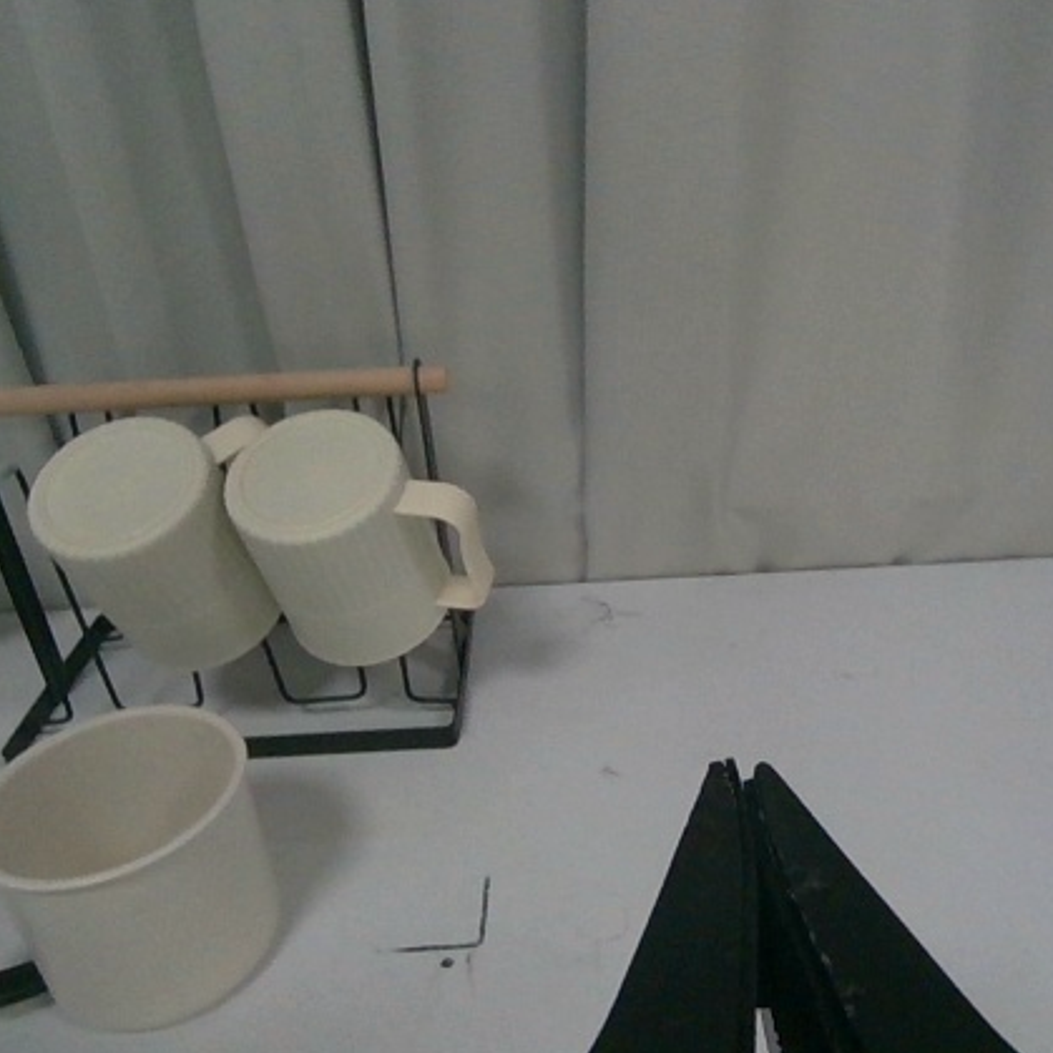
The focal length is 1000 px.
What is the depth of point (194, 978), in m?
0.369
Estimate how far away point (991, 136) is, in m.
0.485
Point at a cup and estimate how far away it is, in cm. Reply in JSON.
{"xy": [129, 870], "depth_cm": 32.9}
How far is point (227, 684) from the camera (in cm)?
54.9
